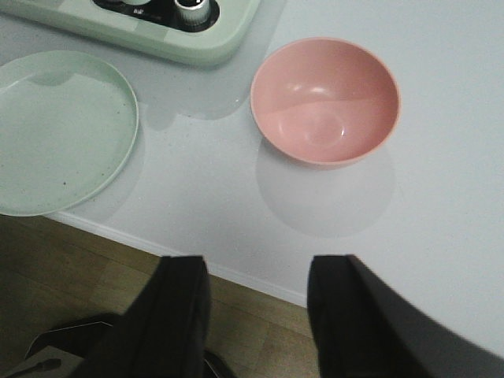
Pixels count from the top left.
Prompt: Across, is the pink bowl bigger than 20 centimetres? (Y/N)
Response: N

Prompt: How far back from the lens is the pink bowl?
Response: 40.3 centimetres

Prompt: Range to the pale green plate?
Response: 41.1 centimetres

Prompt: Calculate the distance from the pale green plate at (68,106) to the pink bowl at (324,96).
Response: 26.8 centimetres

